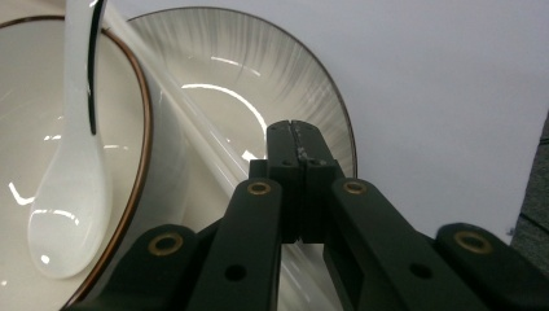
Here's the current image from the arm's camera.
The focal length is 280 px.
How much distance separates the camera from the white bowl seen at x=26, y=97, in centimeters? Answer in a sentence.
Along the camera's viewing axis, the white bowl seen at x=26, y=97 is 12 centimeters out.
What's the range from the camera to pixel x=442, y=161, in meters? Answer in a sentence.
Seen from the camera, pixel x=442, y=161 lies at a depth of 0.13 meters.
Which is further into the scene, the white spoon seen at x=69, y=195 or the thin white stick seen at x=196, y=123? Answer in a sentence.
From the camera's viewpoint, the farther of the white spoon seen at x=69, y=195 and the thin white stick seen at x=196, y=123 is the thin white stick.
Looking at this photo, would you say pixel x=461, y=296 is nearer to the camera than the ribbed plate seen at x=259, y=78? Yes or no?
Yes.
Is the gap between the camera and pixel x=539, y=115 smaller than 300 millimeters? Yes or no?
Yes.
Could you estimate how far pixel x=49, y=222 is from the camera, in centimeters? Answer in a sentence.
From the lens, pixel x=49, y=222 is about 12 centimeters away.
